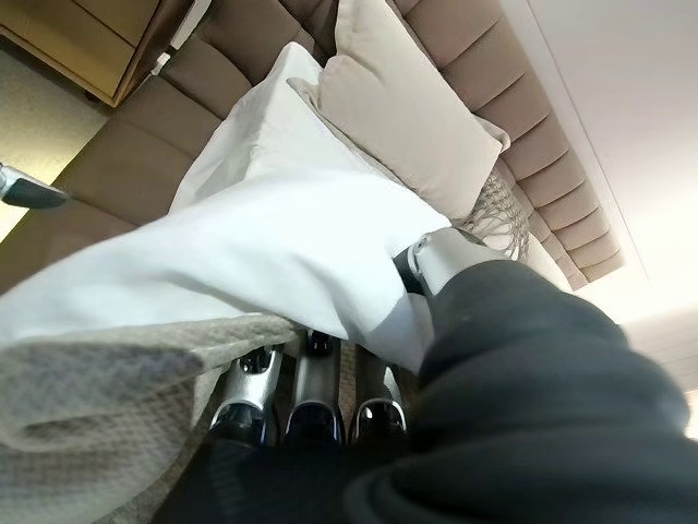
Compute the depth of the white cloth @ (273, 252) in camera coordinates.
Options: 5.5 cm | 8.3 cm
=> 8.3 cm
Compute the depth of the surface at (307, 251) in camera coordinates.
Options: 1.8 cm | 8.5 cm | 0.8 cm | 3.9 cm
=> 8.5 cm
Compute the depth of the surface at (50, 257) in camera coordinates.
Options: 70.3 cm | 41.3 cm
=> 41.3 cm
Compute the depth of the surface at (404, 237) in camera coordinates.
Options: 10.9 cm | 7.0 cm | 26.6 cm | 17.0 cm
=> 10.9 cm
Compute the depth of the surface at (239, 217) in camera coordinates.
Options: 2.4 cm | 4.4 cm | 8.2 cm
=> 8.2 cm
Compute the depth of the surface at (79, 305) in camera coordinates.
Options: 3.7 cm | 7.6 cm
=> 7.6 cm
